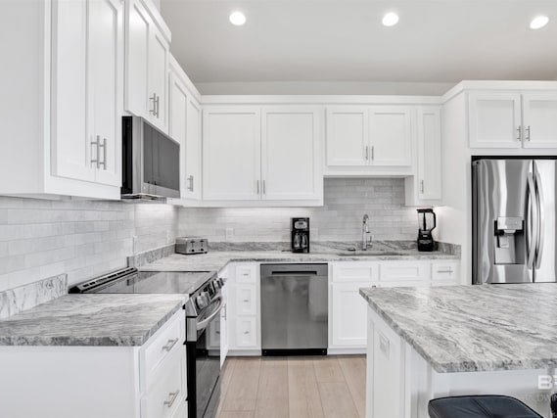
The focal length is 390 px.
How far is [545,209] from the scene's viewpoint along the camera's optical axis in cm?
318

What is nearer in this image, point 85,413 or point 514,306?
point 85,413

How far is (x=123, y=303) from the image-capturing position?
5.69 feet

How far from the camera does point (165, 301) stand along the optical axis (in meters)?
1.79

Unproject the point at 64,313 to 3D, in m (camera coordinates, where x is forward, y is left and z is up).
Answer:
(1.58, 0.86, -0.42)

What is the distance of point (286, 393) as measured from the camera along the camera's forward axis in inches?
110

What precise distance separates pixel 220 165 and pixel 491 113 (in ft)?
8.15

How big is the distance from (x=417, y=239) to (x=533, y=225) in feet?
3.52

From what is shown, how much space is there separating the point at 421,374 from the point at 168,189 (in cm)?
162

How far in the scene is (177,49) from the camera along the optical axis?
358 centimetres

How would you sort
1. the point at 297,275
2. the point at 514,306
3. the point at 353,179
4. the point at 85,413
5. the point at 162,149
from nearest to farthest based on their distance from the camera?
1. the point at 85,413
2. the point at 514,306
3. the point at 162,149
4. the point at 297,275
5. the point at 353,179

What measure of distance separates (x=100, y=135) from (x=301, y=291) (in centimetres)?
227

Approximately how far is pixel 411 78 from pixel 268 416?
11.3ft

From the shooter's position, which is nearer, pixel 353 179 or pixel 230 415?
pixel 230 415

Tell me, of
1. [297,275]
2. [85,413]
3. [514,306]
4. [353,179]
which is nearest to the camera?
[85,413]

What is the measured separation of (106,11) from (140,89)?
1.38ft

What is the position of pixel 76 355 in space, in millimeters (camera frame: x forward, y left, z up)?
(1320, 675, -493)

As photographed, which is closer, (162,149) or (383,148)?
(162,149)

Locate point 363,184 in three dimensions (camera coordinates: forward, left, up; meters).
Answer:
(4.06, -0.90, 0.26)

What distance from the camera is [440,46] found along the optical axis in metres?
3.57

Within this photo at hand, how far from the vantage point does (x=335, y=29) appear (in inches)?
132

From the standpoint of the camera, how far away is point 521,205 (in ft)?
10.4

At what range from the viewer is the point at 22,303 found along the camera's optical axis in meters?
1.61
